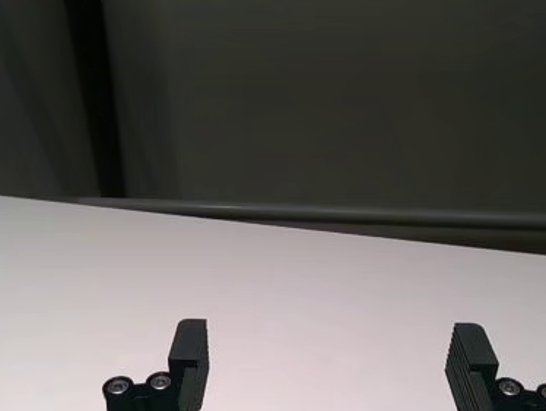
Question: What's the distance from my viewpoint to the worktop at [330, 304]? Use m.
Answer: roughly 0.375 m

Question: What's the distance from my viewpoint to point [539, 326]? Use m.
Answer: roughly 0.347 m

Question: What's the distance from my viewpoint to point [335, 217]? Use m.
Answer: roughly 0.801 m

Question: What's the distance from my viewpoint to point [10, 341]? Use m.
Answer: roughly 0.348 m

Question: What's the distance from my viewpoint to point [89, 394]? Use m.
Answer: roughly 0.304 m

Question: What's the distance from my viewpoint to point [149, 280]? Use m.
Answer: roughly 0.409 m

